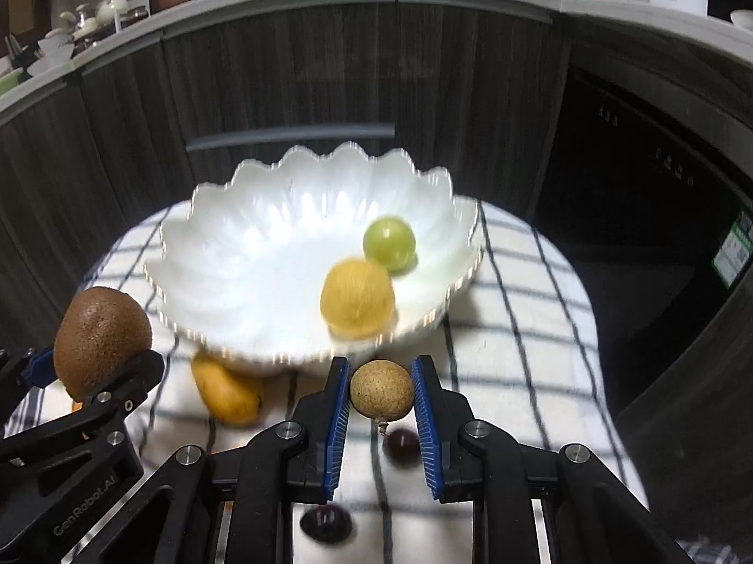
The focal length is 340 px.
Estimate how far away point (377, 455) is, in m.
0.202
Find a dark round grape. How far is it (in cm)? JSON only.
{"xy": [325, 523], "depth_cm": 15.1}
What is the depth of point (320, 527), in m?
0.150
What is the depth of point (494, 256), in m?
0.339
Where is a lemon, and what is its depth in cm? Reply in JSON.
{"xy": [358, 299], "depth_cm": 22.4}
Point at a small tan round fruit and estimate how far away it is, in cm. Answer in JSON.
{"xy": [382, 391], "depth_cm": 10.5}
